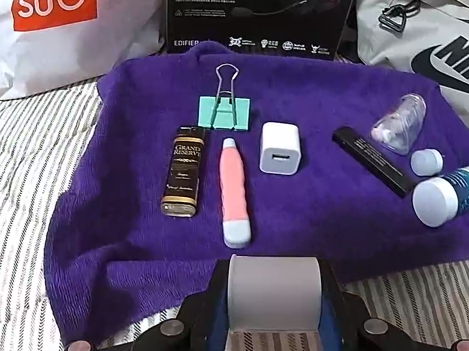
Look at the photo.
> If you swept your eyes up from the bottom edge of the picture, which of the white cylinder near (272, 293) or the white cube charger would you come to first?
the white cylinder
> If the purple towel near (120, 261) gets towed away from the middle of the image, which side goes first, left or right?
left
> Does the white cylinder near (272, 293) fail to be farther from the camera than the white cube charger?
yes
